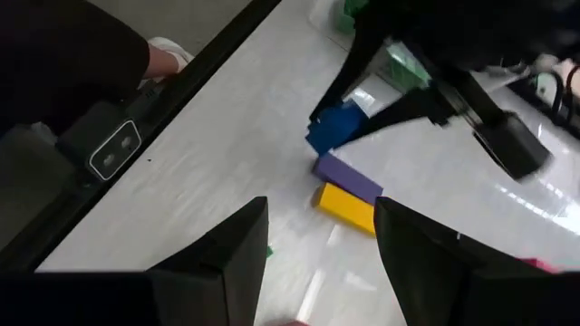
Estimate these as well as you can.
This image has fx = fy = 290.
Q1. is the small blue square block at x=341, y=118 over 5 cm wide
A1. No

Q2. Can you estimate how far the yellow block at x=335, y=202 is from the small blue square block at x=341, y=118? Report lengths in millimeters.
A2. 109 mm

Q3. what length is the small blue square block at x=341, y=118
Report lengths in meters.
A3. 0.042 m

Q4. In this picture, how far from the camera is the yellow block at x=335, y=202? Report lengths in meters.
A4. 0.285 m

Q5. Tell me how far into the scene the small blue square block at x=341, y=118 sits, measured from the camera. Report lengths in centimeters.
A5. 20.1 cm

